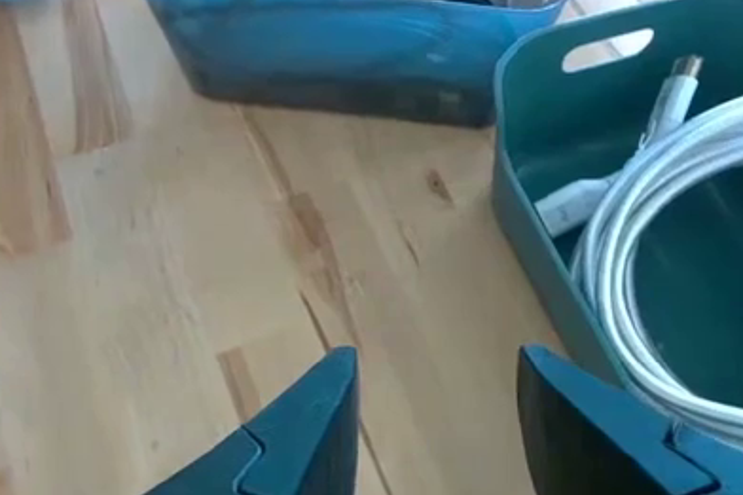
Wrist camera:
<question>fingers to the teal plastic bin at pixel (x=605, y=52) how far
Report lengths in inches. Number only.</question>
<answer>9.0</answer>
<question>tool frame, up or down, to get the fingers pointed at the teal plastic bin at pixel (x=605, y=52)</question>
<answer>up</answer>
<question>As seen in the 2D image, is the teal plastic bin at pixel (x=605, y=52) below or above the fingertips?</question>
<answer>above</answer>
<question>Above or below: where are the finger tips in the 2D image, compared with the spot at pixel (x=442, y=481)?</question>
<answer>above</answer>
